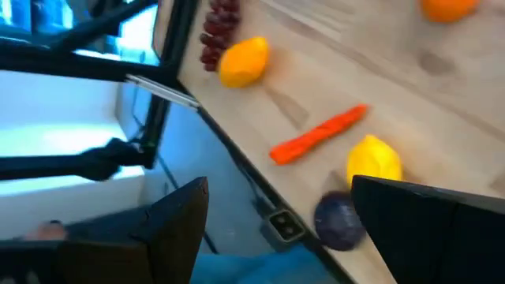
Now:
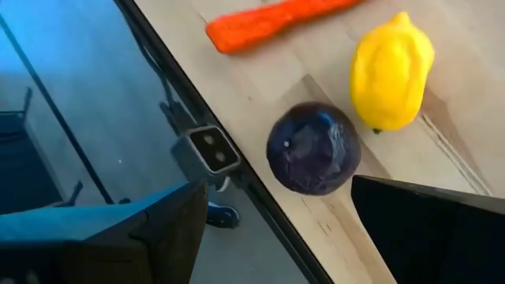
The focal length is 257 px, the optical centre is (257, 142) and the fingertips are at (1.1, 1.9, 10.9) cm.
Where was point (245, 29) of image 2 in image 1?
[290, 150]
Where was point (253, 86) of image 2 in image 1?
[302, 180]
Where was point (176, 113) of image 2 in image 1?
[260, 205]
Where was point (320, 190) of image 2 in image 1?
[348, 247]
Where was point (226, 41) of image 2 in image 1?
[281, 158]
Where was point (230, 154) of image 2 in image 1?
[296, 227]
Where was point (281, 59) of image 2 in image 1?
[316, 162]
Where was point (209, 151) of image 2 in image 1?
[281, 228]
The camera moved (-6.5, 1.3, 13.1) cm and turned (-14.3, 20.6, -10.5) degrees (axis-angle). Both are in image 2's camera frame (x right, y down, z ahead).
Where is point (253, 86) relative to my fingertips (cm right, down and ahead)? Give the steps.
Same point in image 1: (302, 180)
Lens distortion: small
With the camera's turn undone = (302, 180) rotated by (14.3, -20.6, 10.5) degrees = (207, 114)
Disparity in x = 207 - 253 = -46 px
Pixels from centre = 207 - 257 = -50 px
Depth = (focal length × move right - pixels from centre × move ahead) / disparity = (257 × (-6.5) - (-50) × 13.1) / (-46) = (-1670.5 - (-655)) / (-46) = -1015.5 / (-46) = 22.1 cm
Right of the camera = (x - centre x) × depth / focal length = (253 - 257) × 22.1 / 257 = -0.3 cm
Down from the camera = (y - centre y) × depth / focal length = (86 - 142) × 22.1 / 257 = -4.8 cm
From the fingertips = (right, down, depth) - fingertips = (-0.3, -4.8, 22.1) - (1.1, 1.9, 10.9) = (-1.4, -6.7, 11.2) cm
Between the fingers? no
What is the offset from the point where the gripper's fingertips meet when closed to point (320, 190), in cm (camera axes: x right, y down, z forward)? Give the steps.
Same point in image 1: (348, 247)
Lens distortion: small
With the camera's turn undone = (348, 247) rotated by (14.3, -20.6, 10.5) degrees = (237, 179)
Disparity in x = 237 - 320 = -83 px
Pixels from centre = 237 - 257 = -20 px
Depth = (focal length × move right - pixels from centre × move ahead) / disparity = (257 × (-6.5) - (-20) × 13.1) / (-83) = (-1670.5 - (-262)) / (-83) = -1408.5 / (-83) = 17.0 cm
Right of the camera = (x - centre x) × depth / focal length = (320 - 257) × 17.0 / 257 = 4.2 cm
Down from the camera = (y - centre y) × depth / focal length = (190 - 142) × 17.0 / 257 = 3.2 cm
From the fingertips = (right, down, depth) - fingertips = (4.2, 3.2, 17.0) - (1.1, 1.9, 10.9) = (3.1, 1.3, 6.1) cm
Between the fingers? no
